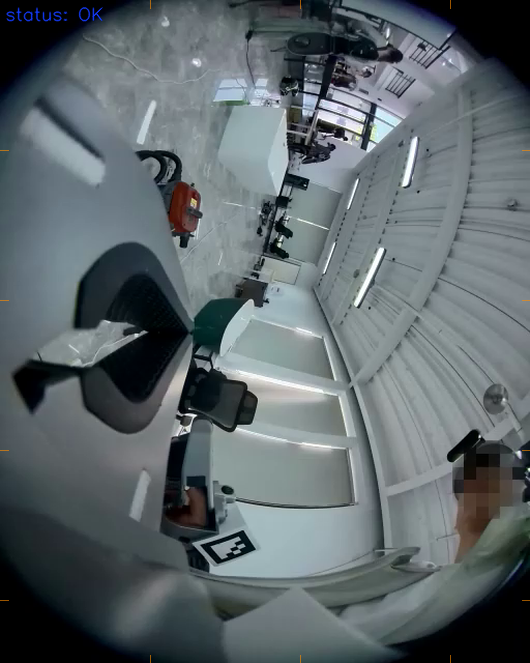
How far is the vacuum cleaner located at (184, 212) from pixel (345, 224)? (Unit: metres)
5.64 metres.
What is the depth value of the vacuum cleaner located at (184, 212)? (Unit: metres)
0.65 metres.
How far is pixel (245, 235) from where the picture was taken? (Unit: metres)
3.29 metres.
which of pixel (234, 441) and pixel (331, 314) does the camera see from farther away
Pixel (331, 314).
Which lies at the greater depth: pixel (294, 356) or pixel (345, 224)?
Pixel (345, 224).
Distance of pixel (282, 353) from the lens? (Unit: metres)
3.18 metres.
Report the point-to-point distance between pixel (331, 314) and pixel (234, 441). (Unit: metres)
4.31 metres.
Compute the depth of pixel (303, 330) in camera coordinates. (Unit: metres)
3.99 metres.
